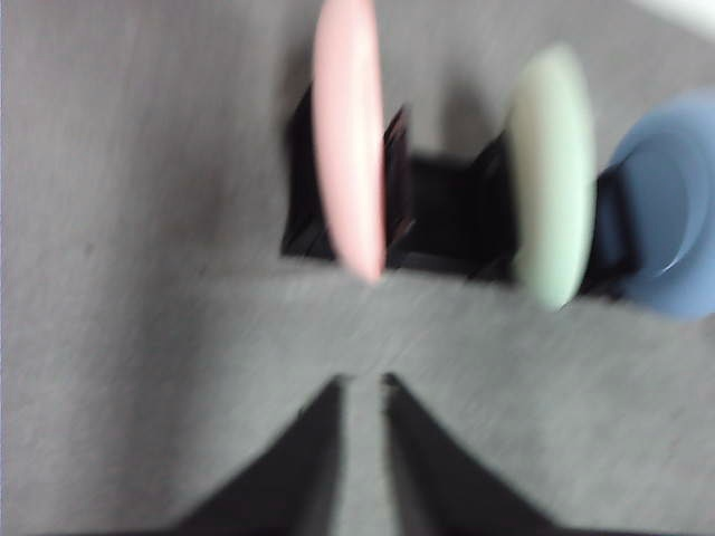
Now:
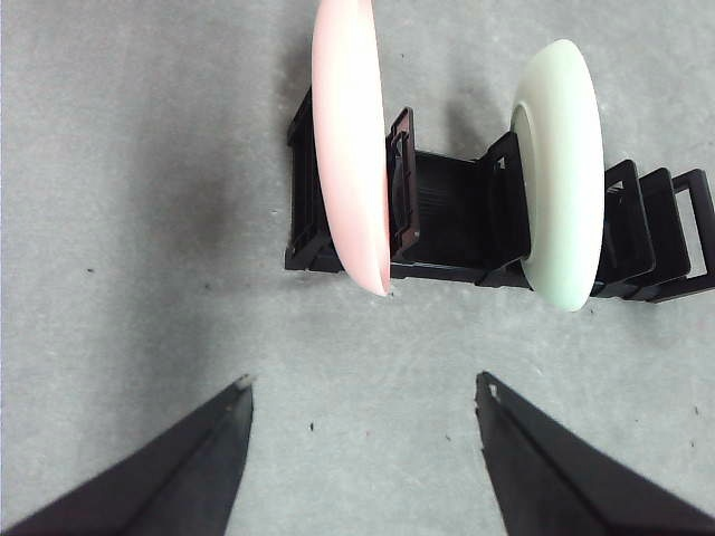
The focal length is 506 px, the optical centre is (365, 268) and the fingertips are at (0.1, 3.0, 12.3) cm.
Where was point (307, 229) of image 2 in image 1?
[304, 217]
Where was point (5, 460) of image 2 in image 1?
out of view
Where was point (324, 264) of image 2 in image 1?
[319, 252]
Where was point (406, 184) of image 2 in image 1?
[401, 179]
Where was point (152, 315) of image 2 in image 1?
[148, 294]
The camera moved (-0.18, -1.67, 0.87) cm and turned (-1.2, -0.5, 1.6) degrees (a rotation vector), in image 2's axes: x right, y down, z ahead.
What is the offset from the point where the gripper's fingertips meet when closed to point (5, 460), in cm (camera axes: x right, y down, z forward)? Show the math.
In image 1: out of view, so can't triangulate
Depth: about 28.2 cm
Right of the camera = (x - centre x) * depth / focal length = (5 - 365) * 28.2 / 506 = -20.1 cm
Down from the camera = (y - centre y) * depth / focal length = (460 - 268) * 28.2 / 506 = 10.7 cm
Offset = (right, down, depth) - fingertips = (-20.1, 10.7, 28.2) - (0.1, 3.0, 12.3) = (-20.2, 7.7, 15.9) cm
If I closed now, would that point be between the fingertips? no
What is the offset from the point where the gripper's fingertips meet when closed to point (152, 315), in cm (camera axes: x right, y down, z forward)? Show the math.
In image 1: (148, 294)
Lens distortion: small
Corrected for the turn = (148, 294) rotated by (1.2, 0.5, -1.6) degrees = (154, 289)
Parallax in y = 289 - 315 = -26 px
Pixels from centre = 289 - 268 = 21 px
Depth = (focal length * move down - pixels from centre * move ahead) / parallax = (506 * (-1.67) - 21 * 0.87) / (-26) = (-845.02 - 18.27) / (-26) = -863.29 / (-26) = 33.2 cm
Right of the camera = (x - centre x) * depth / focal length = (152 - 365) * 33.2 / 506 = -14.0 cm
Down from the camera = (y - centre y) * depth / focal length = (315 - 268) * 33.2 / 506 = 3.1 cm
Offset = (right, down, depth) - fingertips = (-14.0, 3.1, 33.2) - (0.1, 3.0, 12.3) = (-14.1, 0.1, 20.9) cm
If I closed now, would that point be between the fingertips? no
